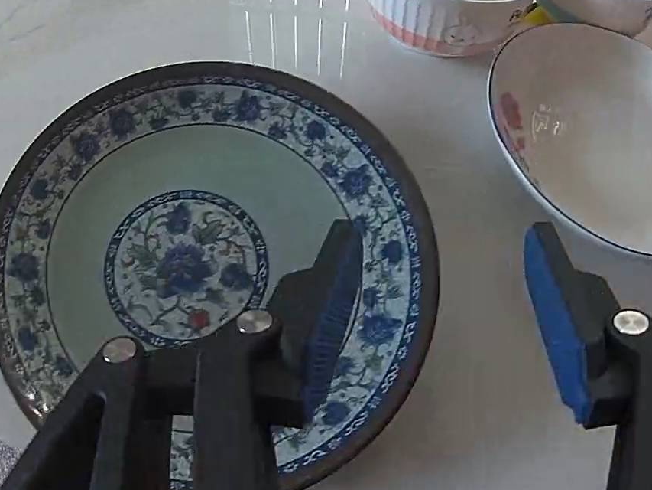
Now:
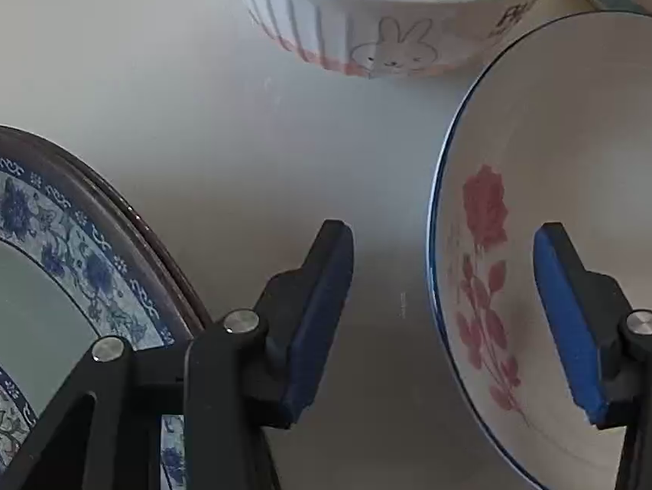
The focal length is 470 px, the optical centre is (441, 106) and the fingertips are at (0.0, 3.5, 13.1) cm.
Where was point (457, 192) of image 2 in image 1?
[497, 100]
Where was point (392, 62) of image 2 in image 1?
[461, 38]
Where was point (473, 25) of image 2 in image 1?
[497, 19]
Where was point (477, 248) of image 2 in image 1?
[507, 119]
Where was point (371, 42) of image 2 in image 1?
[455, 25]
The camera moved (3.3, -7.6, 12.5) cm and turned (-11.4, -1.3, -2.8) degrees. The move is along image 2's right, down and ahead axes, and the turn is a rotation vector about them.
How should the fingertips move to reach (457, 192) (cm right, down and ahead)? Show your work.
Same point in image 1: (497, 100)
Lens distortion: small
Corrected for the turn = (497, 100) rotated by (11.4, 1.3, 2.8) degrees = (512, 8)
Disparity in y = 8 − 192 = -184 px
Pixels from centre = 8 − 106 = -98 px
Depth = (focal length × move down − pixels from centre × move ahead) / disparity = (470 × (-7.6) − (-98) × 12.5) / (-184) = (-3572 − (-1225)) / (-184) = -2347 / (-184) = 12.8 cm
Right of the camera = (x − centre x) × depth / focal length = (457 − 441) × 12.8 / 470 = 0.4 cm
Down from the camera = (y − centre y) × depth / focal length = (192 − 106) × 12.8 / 470 = 2.3 cm
Offset = (right, down, depth) − fingertips = (0.4, 2.3, 12.8) − (0.0, 3.5, 13.1) = (0.4, -1.2, -0.3) cm
Between the fingers? maybe
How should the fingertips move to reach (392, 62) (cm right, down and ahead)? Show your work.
Same point in image 1: (461, 38)
Lens distortion: small
Corrected for the turn = (461, 38) rotated by (11.4, 1.3, 2.8) degrees = (479, -60)
Disparity in y = -60 − 62 = -122 px
Pixels from centre = -60 − 106 = -166 px
Depth = (focal length × move down − pixels from centre × move ahead) / disparity = (470 × (-7.6) − (-166) × 12.5) / (-122) = (-3572 − (-2075)) / (-122) = -1497 / (-122) = 12.3 cm
Right of the camera = (x − centre x) × depth / focal length = (392 − 441) × 12.3 / 470 = -1.3 cm
Down from the camera = (y − centre y) × depth / focal length = (62 − 106) × 12.3 / 470 = -1.2 cm
Offset = (right, down, depth) − fingertips = (-1.3, -1.2, 12.3) − (0.0, 3.5, 13.1) = (-1.3, -4.7, -0.8) cm
Between the fingers? no
